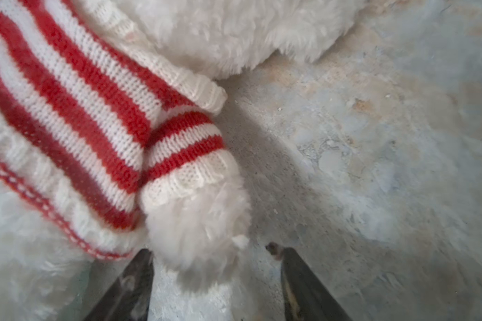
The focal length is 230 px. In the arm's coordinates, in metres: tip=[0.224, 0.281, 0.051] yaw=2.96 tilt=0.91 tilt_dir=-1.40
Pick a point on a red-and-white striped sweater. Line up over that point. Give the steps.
Red-and-white striped sweater: pixel (63, 84)
Where the gripper would land: (209, 262)
Gap right in the picture ≈ -0.044 m
Gap up in the picture ≈ 0.062 m
Picture right, in the arm's axes = (cos(yaw), sin(yaw)) = (cos(2.96), sin(2.96)) = (-0.984, 0.181)
Picture up, in the arm's axes = (-sin(yaw), cos(yaw)) = (-0.181, -0.984)
Move = gap right × picture right + gap up × picture up = -0.044 × (-0.984, 0.181) + 0.062 × (-0.181, -0.984) = (0.032, -0.069) m
New position = tip + move = (0.224, 0.281) + (0.032, -0.069) = (0.256, 0.212) m
Length of the move = √(0.032² + (-0.069)²) = 0.076 m
Already lined up (within 0.02 m)? 0.076 ≥ 0.02, so no
